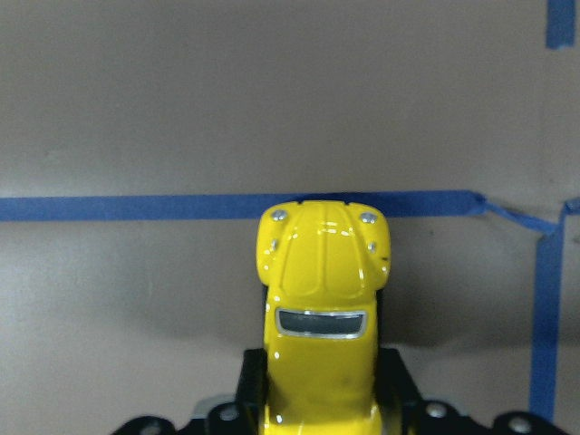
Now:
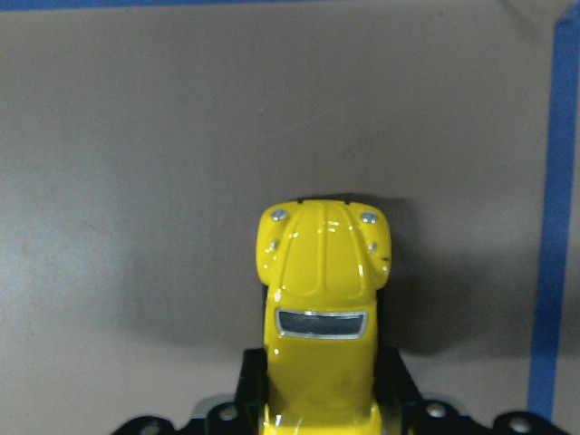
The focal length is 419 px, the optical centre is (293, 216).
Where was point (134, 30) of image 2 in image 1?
[149, 233]
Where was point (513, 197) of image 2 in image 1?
[501, 384]
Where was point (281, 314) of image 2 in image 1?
moved
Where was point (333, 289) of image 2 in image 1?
moved
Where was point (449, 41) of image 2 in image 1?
[440, 247]
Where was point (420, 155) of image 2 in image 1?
[415, 347]
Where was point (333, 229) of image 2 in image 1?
moved
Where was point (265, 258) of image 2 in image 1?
moved
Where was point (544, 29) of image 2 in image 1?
[528, 238]
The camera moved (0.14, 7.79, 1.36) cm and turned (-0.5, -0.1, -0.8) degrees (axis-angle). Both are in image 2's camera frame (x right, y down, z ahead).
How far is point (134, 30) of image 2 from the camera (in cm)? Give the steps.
Match in image 1: (149, 233)
Lens distortion: small
With the camera's turn undone = (149, 233) rotated by (0.5, 0.1, 0.8) degrees = (150, 227)
Disparity in y = 227 − 30 = 197 px
Pixels from centre = 227 − 216 = 11 px
Depth = (focal length × move down − pixels from centre × move ahead) ÷ disparity = (419 × 7.79 − 11 × 1.36) ÷ 197 = (3264.01 − 14.96) ÷ 197 = 3249.05 ÷ 197 = 16.5 cm
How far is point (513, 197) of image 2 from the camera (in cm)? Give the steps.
Match in image 1: (501, 384)
Lens distortion: small
With the camera's turn undone = (501, 384) rotated by (0.5, 0.1, 0.8) degrees = (499, 383)
Disparity in y = 383 − 197 = 186 px
Pixels from centre = 383 − 216 = 167 px
Depth = (focal length × move down − pixels from centre × move ahead) ÷ disparity = (419 × 7.79 − 167 × 1.36) ÷ 186 = (3264.01 − 227.12) ÷ 186 = 3036.89 ÷ 186 = 16.3 cm
